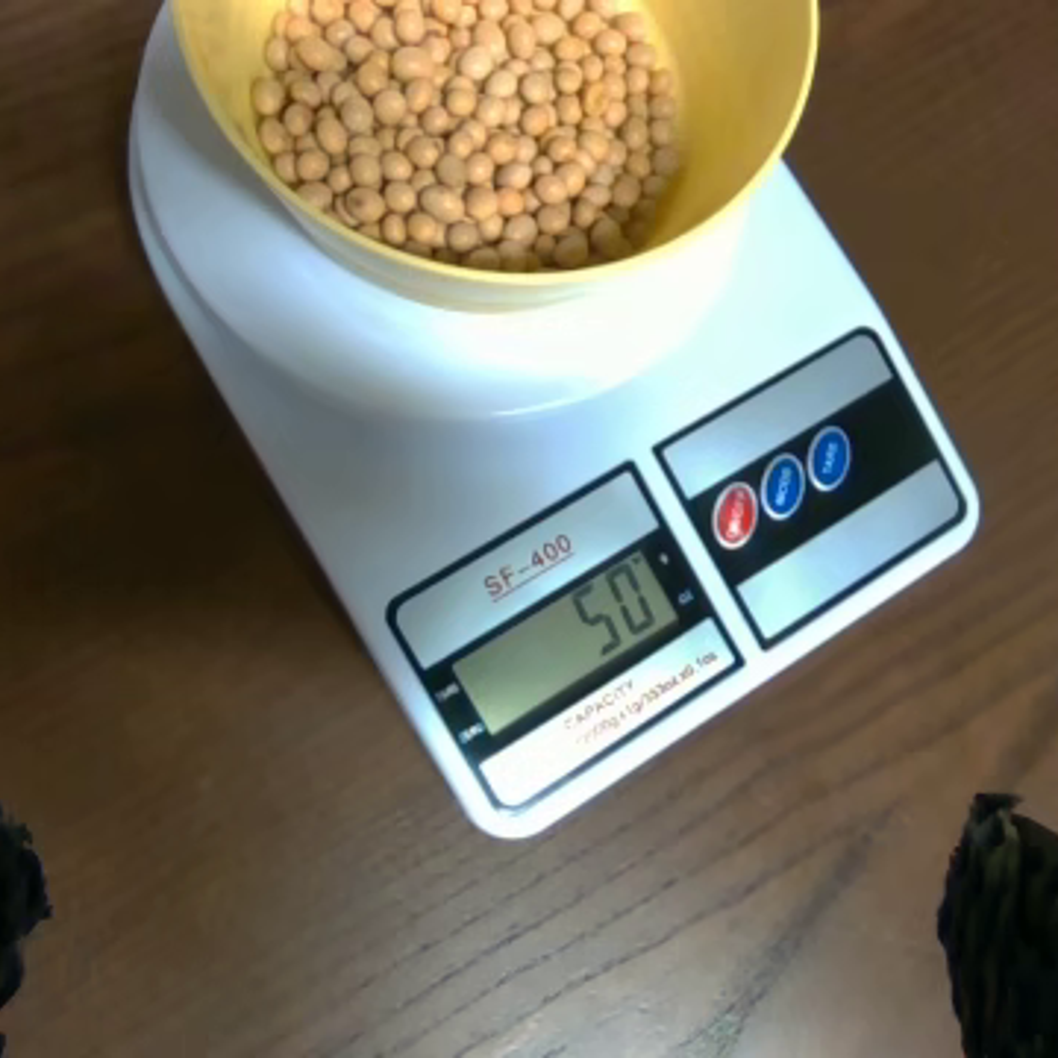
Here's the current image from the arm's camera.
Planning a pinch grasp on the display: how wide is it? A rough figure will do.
2 cm
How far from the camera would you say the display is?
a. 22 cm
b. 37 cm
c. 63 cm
a
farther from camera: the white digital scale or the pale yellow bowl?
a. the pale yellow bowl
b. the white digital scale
b
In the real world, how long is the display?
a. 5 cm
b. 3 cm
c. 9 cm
a
